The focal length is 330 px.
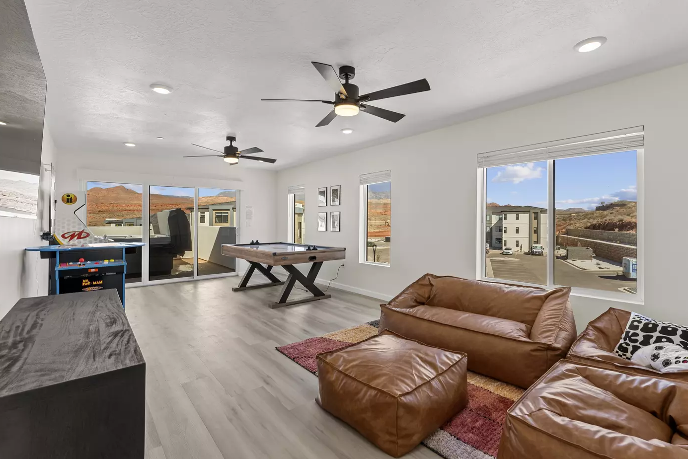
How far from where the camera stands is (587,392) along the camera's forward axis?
62.6 inches

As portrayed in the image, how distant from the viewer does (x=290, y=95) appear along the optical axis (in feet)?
10.8

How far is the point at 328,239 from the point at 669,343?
5016mm

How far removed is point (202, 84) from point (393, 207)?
3.00 metres

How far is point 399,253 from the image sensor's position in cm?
499

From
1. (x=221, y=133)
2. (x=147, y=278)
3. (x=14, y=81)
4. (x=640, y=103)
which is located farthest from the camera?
(x=147, y=278)

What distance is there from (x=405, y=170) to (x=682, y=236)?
122 inches

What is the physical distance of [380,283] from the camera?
5309 millimetres

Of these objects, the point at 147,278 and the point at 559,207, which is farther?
the point at 147,278

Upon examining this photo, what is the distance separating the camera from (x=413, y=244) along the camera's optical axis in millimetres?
4774

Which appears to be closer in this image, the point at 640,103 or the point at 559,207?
the point at 640,103

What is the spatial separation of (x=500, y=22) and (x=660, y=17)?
3.16 ft

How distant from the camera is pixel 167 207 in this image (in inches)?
268

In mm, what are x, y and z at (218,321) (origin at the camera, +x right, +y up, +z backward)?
(-1496, -1107, -4091)

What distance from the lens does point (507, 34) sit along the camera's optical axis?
219 cm

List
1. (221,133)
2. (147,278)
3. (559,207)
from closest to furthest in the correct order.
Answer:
(559,207), (221,133), (147,278)

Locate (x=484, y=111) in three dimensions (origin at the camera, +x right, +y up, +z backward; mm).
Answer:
(1602, 1337, -3717)

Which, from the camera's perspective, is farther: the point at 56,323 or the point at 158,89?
the point at 158,89

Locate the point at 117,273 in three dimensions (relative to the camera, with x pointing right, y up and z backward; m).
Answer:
(-2.56, -0.50, -3.93)

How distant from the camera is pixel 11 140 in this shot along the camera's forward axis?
140 cm

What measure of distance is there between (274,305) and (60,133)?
374 centimetres

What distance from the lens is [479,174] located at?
399 cm

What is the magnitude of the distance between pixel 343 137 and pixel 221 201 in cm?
378
